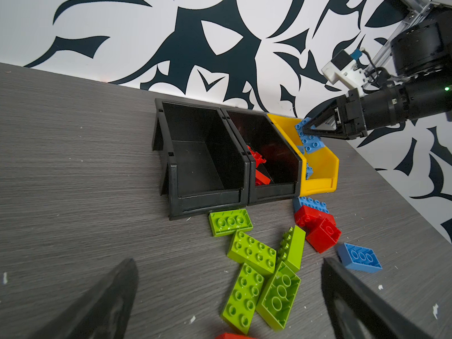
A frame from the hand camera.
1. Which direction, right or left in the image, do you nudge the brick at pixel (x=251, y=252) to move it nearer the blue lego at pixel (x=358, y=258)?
right
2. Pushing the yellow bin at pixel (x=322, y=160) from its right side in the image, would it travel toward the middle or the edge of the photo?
the middle
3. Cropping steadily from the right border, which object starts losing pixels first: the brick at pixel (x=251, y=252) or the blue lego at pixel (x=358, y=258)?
the blue lego
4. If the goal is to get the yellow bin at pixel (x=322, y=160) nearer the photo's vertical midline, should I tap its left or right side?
right
